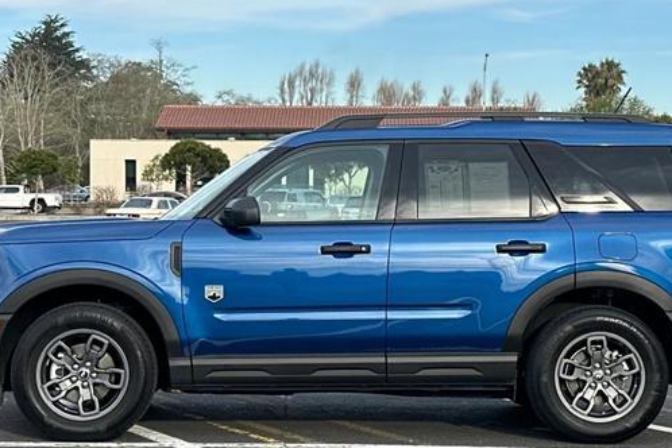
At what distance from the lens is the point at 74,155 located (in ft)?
256

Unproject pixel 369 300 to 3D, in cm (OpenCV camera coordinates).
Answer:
(20, 46, 617)

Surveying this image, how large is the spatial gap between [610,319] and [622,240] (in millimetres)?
487

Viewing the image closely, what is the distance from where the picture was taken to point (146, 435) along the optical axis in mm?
6551

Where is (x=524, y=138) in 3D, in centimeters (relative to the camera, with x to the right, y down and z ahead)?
(120, -55, 659)

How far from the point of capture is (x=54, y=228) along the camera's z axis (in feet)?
21.0

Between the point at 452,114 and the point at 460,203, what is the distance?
0.98 meters

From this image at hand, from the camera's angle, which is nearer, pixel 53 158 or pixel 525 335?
pixel 525 335

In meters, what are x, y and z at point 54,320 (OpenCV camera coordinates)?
(-1.71, 0.58, 6.21)

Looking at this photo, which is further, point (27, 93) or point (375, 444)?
point (27, 93)

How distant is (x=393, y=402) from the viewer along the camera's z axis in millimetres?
7766

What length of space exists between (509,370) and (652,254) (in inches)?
44.2

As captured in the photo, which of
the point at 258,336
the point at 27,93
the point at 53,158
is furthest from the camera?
the point at 27,93

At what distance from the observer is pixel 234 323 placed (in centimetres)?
614

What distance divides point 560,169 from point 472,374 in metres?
1.41

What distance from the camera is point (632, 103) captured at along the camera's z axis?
6529 centimetres

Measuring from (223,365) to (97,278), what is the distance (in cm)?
92

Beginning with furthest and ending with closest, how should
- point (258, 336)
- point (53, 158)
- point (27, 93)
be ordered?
point (27, 93) > point (53, 158) > point (258, 336)

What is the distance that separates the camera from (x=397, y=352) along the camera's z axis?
6.22 m

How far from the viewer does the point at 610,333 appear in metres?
6.37

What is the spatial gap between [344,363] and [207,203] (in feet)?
4.30

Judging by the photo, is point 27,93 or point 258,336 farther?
point 27,93

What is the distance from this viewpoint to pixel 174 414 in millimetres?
7197
